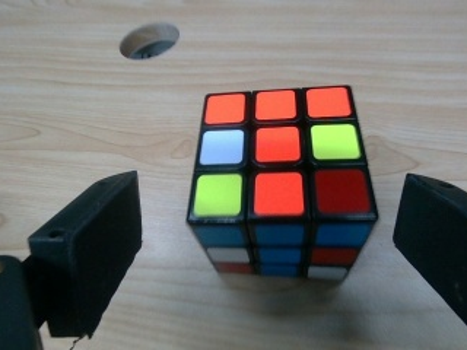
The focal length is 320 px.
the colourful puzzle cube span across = 2.1 inches
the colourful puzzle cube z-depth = 3.6 inches
